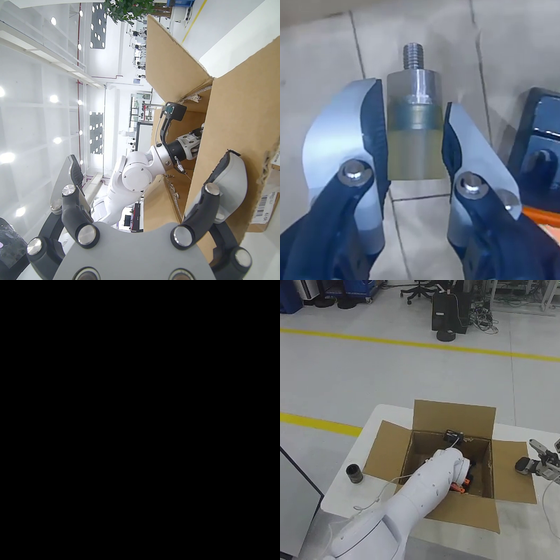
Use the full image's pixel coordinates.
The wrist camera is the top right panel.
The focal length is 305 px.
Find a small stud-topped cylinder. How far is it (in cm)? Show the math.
Location: (414, 123)
Edges: (413, 43), (416, 179)
Span in the image = sqrt((416 - 413)^2 + (179 - 43)^2) = 136 px
Actual span: about 5.6 cm
Depth = focal length * actual span / span in the image = 305 * 5.6 / 136 = 12.6 cm
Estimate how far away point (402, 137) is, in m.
0.12
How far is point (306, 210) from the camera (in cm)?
18.6
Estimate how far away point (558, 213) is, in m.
0.13
